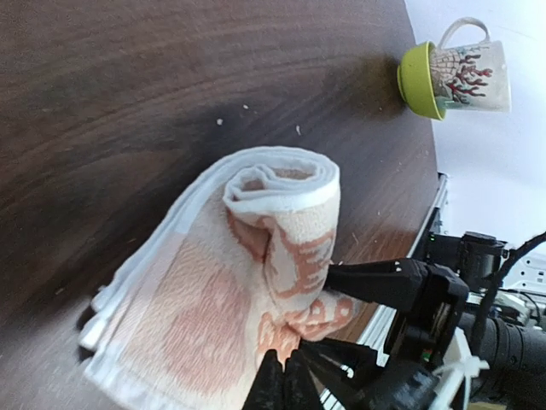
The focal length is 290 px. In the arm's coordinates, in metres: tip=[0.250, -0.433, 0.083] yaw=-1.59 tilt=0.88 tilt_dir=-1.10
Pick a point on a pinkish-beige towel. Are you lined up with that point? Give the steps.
Pinkish-beige towel: at (220, 288)
Spot straight below the gripper: (211, 324)
Error right in the image ≈ 0.009 m
Error up in the image ≈ 0.016 m
Image right, in the arm's axes = (cos(yaw), sin(yaw)) = (cos(-1.59), sin(-1.59)) = (-0.019, -1.000)
Image up, in the arm's axes = (-sin(yaw), cos(yaw)) = (1.000, -0.019)
Move = error right * image right + error up * image up = 0.009 * (-0.019, -1.000) + 0.016 * (1.000, -0.019) = (0.016, -0.009) m
Goal = tip + move = (0.250, -0.433) + (0.016, -0.009) = (0.266, -0.442) m
Distance to move = sqrt(0.016^2 + (-0.009)^2) = 0.018 m
Lined up (within 0.02 m)? 0.018 < 0.02, so yes
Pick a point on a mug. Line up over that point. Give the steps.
Mug: at (469, 76)
Spot straight below the gripper: (211, 324)
Error right in the image ≈ 0.280 m
Error up in the image ≈ 0.205 m
Image right, in the arm's axes = (cos(yaw), sin(yaw)) = (cos(-1.59), sin(-1.59)) = (-0.019, -1.000)
Image up, in the arm's axes = (-sin(yaw), cos(yaw)) = (1.000, -0.019)
Move = error right * image right + error up * image up = 0.280 * (-0.019, -1.000) + 0.205 * (1.000, -0.019) = (0.200, -0.284) m
Goal = tip + move = (0.250, -0.433) + (0.200, -0.284) = (0.450, -0.717) m
Distance to move = sqrt(0.200^2 + (-0.284)^2) = 0.347 m
Already lined up (within 0.02 m)? 0.347 >= 0.02, so no
